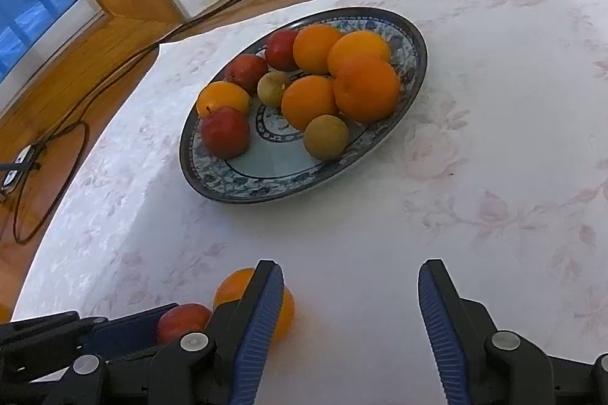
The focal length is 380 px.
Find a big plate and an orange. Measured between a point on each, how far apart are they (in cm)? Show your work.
Big plate: at (275, 166), depth ≈ 21.6 cm
Orange: at (309, 97), depth ≈ 20.2 cm
Offset across the image ≈ 4.3 cm
Depth offset = 21.6 - 20.2 = 1.4 cm
Straight-line distance = sqrt(offset across the image^2 + depth offset^2) = sqrt(4.3^2 + 1.4^2) = 4.5 cm
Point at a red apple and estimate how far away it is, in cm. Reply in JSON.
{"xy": [224, 133], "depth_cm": 21.8}
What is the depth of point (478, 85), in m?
0.204
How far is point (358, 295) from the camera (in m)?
0.158
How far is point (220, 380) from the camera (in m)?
0.069
